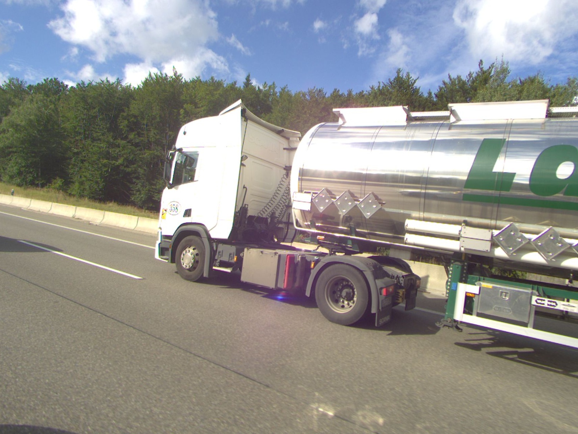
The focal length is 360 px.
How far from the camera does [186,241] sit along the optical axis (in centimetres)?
819

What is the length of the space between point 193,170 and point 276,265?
9.15 ft

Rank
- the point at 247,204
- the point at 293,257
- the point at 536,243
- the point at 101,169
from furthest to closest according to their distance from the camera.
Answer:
1. the point at 101,169
2. the point at 247,204
3. the point at 293,257
4. the point at 536,243

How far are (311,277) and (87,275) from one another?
450 centimetres

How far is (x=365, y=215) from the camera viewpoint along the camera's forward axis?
19.7 feet

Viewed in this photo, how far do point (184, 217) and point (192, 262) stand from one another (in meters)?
1.01

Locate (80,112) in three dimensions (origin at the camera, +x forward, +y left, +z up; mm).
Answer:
(63302, 35775, 17161)

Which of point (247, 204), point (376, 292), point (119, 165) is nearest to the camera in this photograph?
point (376, 292)

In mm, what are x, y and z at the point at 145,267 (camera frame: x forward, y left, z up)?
(9014, 3573, -1221)

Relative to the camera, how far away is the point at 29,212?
26055mm

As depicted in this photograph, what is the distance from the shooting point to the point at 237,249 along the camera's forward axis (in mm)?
7104

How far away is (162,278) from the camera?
26.0 ft

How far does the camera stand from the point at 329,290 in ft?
21.4

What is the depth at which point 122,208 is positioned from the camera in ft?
192

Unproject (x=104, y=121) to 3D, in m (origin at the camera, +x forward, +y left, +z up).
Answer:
(62.95, 31.57, 15.70)

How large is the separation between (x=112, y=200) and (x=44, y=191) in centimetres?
1008

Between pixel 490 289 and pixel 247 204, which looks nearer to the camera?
pixel 490 289

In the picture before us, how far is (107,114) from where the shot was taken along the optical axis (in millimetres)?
63780

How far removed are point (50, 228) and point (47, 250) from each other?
7486 millimetres

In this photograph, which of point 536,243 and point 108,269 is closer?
point 536,243

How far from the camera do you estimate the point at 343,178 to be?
19.8 ft

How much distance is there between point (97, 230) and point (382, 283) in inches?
668

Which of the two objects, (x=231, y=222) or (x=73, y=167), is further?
(x=73, y=167)
